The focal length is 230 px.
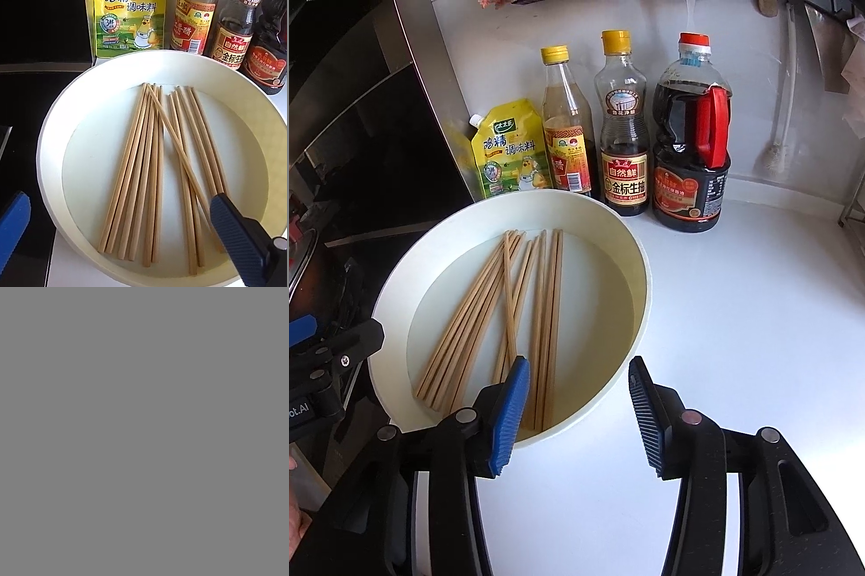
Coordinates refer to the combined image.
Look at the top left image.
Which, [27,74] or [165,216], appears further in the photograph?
[27,74]

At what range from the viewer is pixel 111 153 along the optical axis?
27.3 cm

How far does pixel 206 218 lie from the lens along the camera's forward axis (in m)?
0.239

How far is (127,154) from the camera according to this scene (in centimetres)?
26.7

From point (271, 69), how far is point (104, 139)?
0.302 meters

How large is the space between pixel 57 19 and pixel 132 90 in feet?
0.543

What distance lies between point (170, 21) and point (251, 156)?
0.271m

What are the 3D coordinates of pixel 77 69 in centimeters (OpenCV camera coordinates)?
(-11.5, -13.0, 37.8)

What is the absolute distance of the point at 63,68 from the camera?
0.376m

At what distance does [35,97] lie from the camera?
0.344m

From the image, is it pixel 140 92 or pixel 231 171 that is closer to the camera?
pixel 231 171

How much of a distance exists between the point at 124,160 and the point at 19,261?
176mm

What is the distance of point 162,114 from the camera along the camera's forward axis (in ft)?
0.986

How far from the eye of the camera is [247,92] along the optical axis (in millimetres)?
291

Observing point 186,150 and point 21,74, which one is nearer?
point 186,150

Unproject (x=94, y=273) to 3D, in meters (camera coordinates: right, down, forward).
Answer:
(-0.050, 0.143, 0.220)

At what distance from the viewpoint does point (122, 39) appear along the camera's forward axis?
14.83 inches
